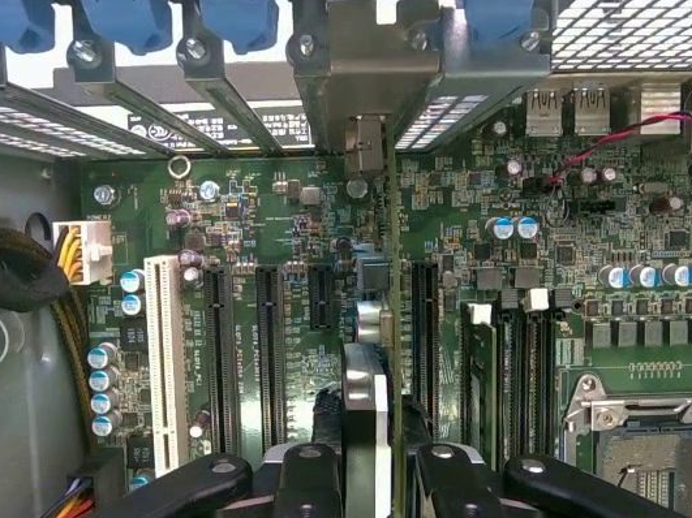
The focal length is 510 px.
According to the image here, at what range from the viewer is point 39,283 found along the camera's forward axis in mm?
156

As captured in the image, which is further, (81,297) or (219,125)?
(81,297)

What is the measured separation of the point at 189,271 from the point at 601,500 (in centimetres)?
15.2

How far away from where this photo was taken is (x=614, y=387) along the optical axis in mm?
209

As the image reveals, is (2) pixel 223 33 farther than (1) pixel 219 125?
No

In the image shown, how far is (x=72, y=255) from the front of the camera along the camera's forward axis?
17.4cm

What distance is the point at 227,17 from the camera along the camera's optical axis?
0.080m

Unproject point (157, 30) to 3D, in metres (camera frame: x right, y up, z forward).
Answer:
(-0.031, 0.037, 0.083)

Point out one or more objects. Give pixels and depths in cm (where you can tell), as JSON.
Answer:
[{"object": "CPU socket", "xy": [654, 457], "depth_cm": 21.0}, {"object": "gpu", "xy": [365, 392]}]

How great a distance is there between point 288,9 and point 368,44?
0.015 meters

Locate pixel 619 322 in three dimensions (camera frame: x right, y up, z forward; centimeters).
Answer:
(10.8, -2.5, 20.3)

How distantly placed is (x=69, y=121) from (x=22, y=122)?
0.41 inches

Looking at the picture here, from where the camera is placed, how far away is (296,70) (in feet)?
0.310

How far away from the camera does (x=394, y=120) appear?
0.131 meters

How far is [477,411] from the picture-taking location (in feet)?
0.669

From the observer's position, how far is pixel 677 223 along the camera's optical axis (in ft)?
0.673

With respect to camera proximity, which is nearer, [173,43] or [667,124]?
[173,43]

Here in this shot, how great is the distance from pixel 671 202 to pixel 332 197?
128 mm
